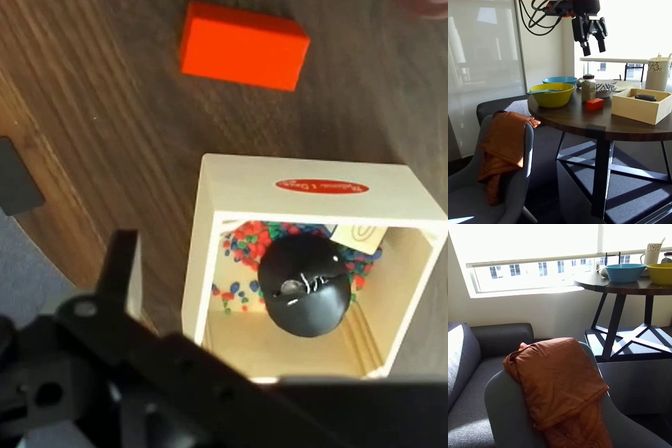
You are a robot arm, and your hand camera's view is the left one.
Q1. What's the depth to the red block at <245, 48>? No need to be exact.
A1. Approximately 11 inches.

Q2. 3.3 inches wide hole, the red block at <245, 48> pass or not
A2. Yep.

